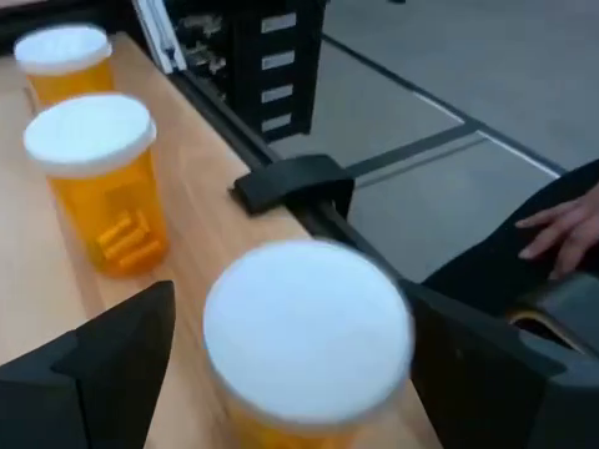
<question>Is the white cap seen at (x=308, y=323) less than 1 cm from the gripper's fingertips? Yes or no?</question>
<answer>no</answer>
